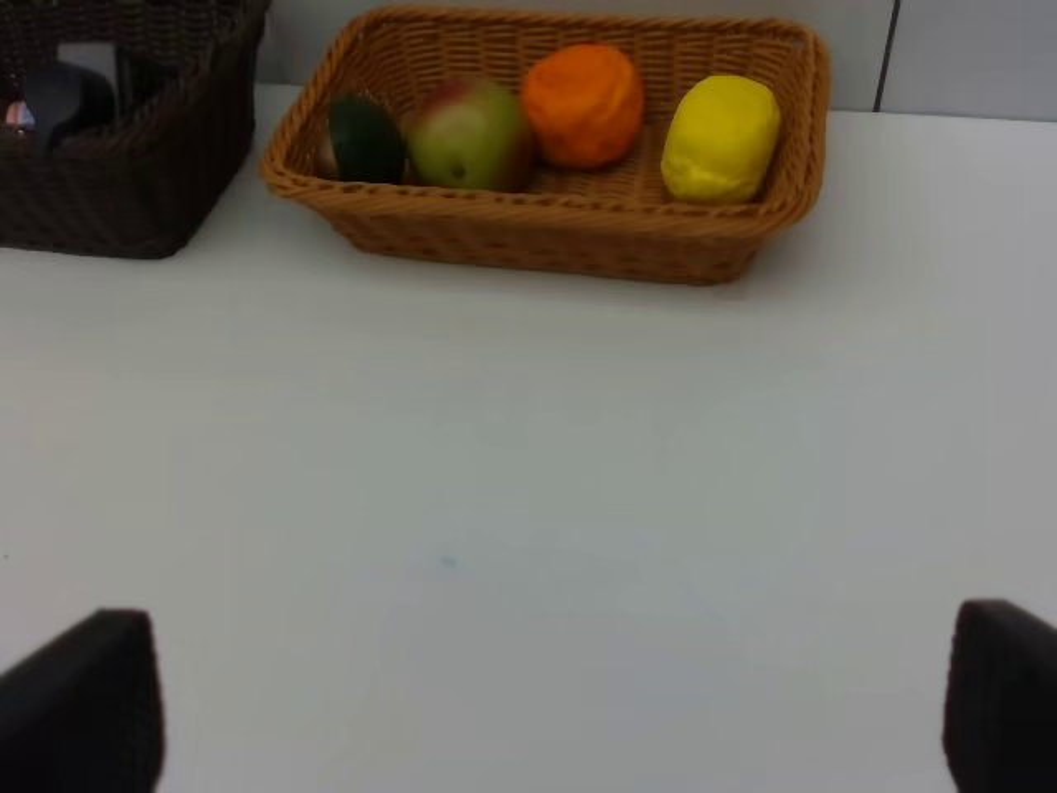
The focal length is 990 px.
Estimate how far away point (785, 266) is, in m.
0.56
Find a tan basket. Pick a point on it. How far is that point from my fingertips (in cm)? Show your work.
Where the fingertips would meet: pixel (564, 659), depth ≈ 12.0 cm
Tan basket: pixel (547, 232), depth ≈ 52.0 cm
Forward = object depth − fingertip depth = 52.0 − 12.0 = 40.0 cm
Right of the fingertips ≈ 0.7 cm
Down from the fingertips ≈ -12.0 cm
Straight-line distance = √(forward² + right² + down²) = √(40.0² + 0.7² + (-12.0)²) = 41.8 cm
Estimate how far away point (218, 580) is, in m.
0.45
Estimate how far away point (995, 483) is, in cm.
44.6
